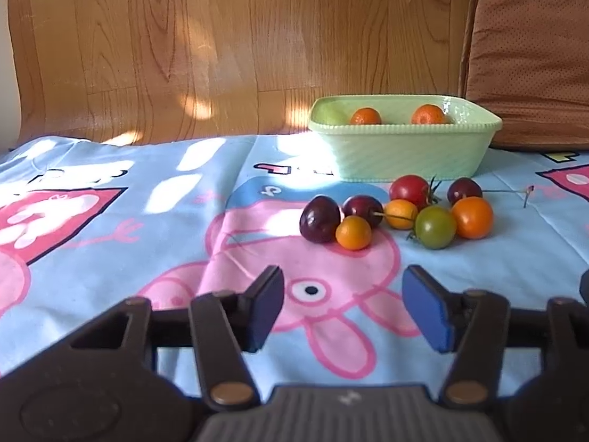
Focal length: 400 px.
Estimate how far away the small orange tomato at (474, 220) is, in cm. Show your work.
Physical size ≈ 2.9 cm
Opposite edges: (468, 196), (479, 238)
Apparent size = √((479 - 468)² + (238 - 196)²) = 43 px
Distance = focal length · physical size / apparent size = 400 · 2.9 / 43 = 27.0 cm
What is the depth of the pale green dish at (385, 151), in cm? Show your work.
Physical size ≈ 14.7 cm
Opposite edges: (320, 138), (491, 138)
Apparent size = 491 - 320 = 171 px
Distance = focal length · physical size / apparent size = 400 · 14.7 / 171 = 34.4 cm
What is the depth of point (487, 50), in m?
0.511
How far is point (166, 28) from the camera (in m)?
0.472
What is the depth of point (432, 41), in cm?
52.1
